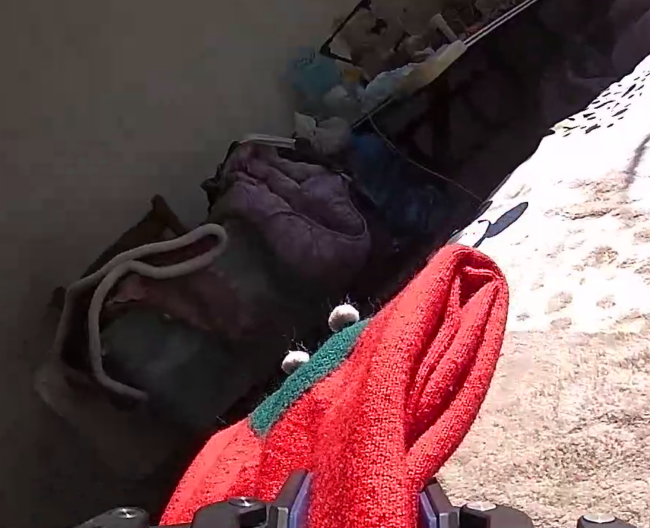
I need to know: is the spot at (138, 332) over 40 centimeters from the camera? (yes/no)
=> Yes
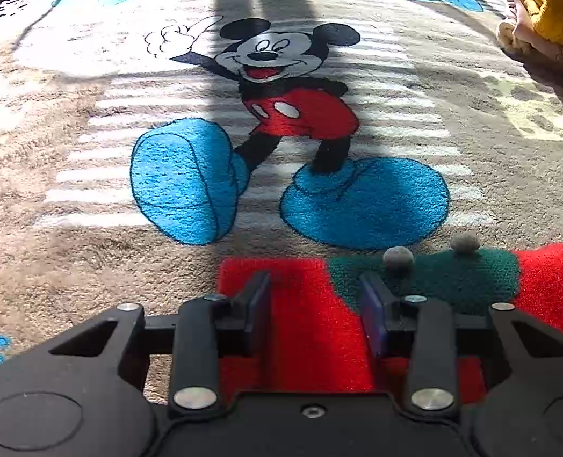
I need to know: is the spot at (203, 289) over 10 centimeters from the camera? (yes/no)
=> Yes
